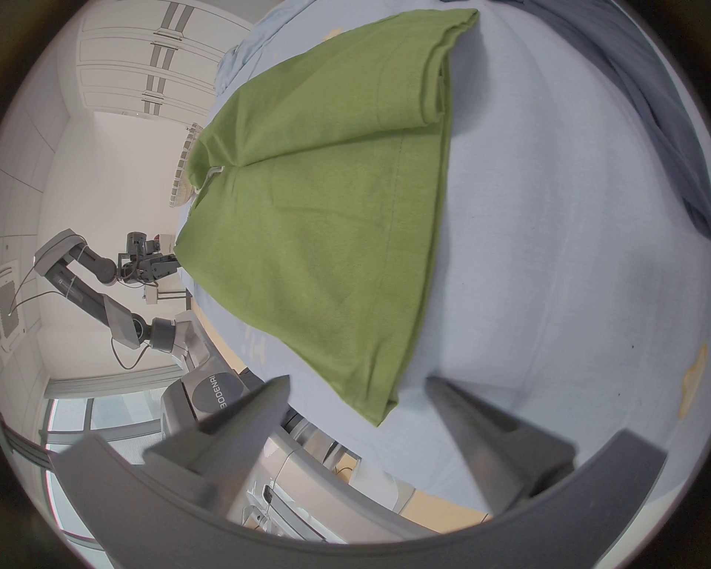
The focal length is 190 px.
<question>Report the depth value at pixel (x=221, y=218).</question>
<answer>~21.8 cm.</answer>
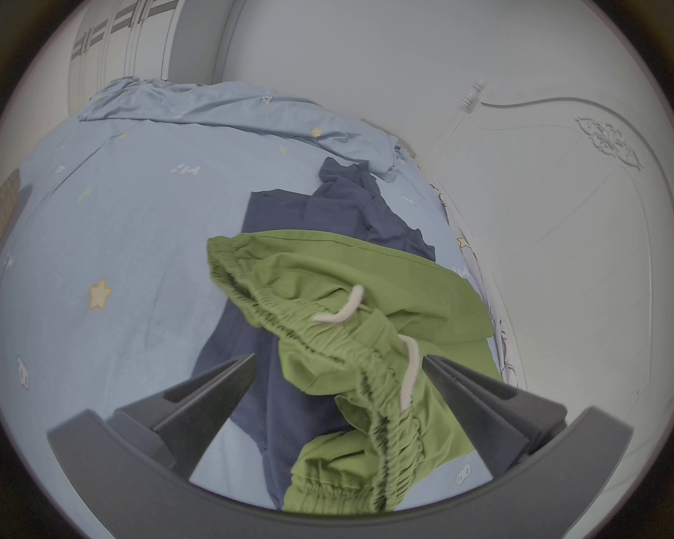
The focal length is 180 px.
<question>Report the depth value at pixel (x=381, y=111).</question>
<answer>~101.9 cm.</answer>
